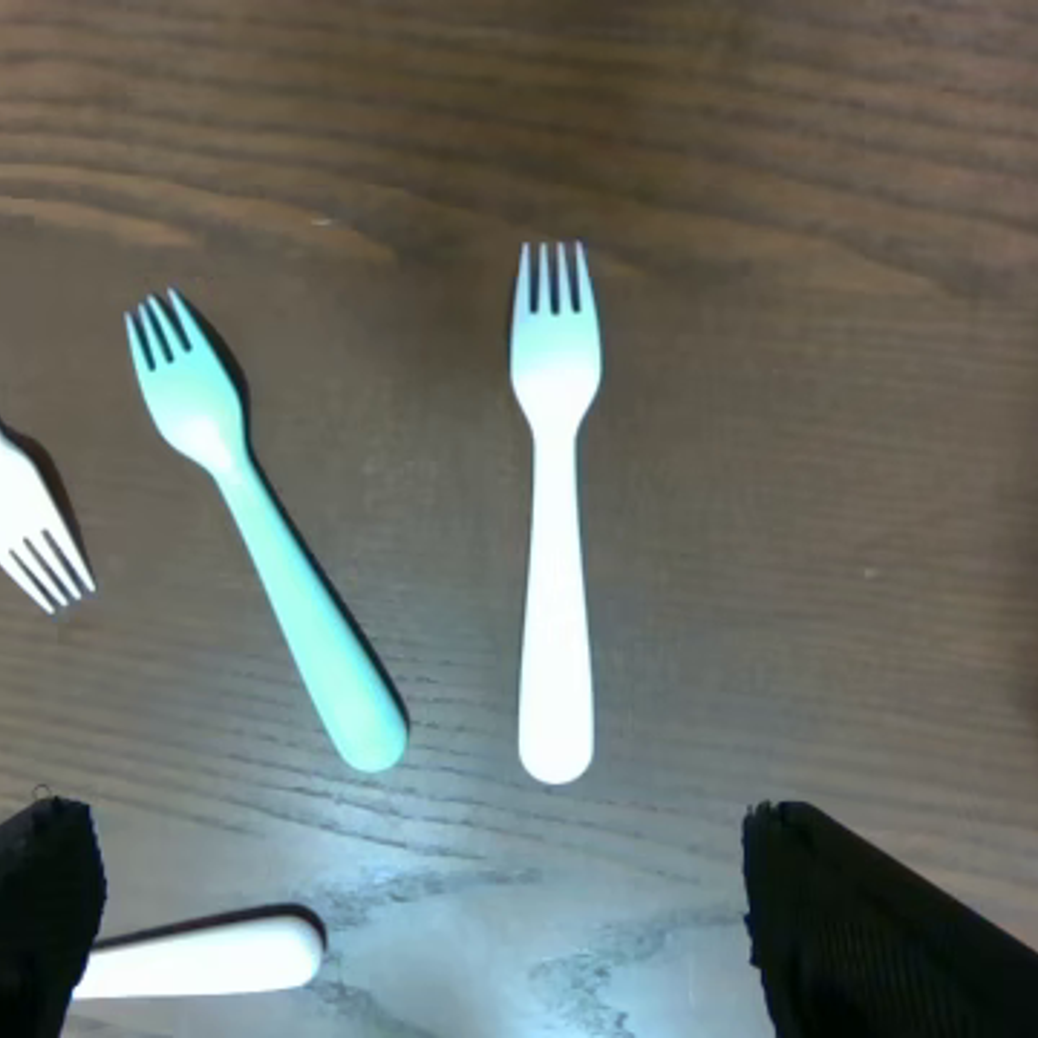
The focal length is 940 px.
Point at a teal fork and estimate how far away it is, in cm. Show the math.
Position in the image: (266, 534)
Opposite edges: (144, 305), (380, 767)
Size in the image = sqrt((380 - 144)**2 + (767 - 305)**2) = 519 px
Real size ~ 15.8 cm
Depth = focal length * real size / size in the image = 940 * 15.8 / 519 = 28.6 cm
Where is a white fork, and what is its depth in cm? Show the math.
Position in the image: (552, 520)
Opposite edges: (555, 243), (555, 782)
Size in the image = 782 - 243 = 539 px
Real size ~ 16.0 cm
Depth = focal length * real size / size in the image = 940 * 16.0 / 539 = 27.9 cm
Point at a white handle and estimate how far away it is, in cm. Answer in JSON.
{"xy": [200, 952], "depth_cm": 28.9}
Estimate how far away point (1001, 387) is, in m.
0.27
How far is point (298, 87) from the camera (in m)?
0.28
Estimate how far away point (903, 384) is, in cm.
27.5
